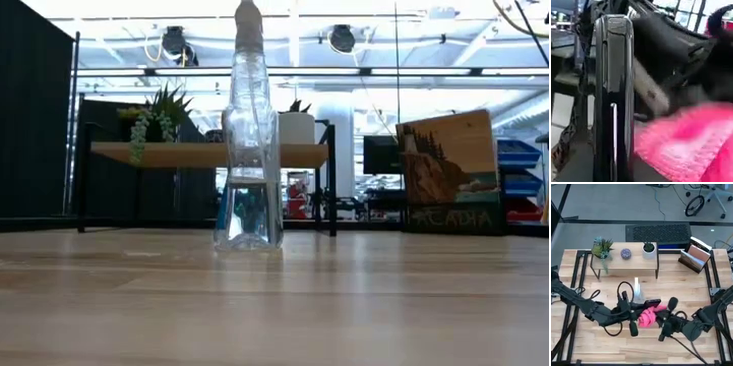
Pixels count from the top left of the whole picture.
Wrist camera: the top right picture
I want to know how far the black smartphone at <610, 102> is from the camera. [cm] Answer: 7.9
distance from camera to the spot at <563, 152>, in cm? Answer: 55.3
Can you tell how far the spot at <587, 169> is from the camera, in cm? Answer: 7.9
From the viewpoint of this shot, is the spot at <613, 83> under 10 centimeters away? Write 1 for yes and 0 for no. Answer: 1
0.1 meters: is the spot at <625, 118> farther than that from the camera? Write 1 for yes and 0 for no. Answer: 0
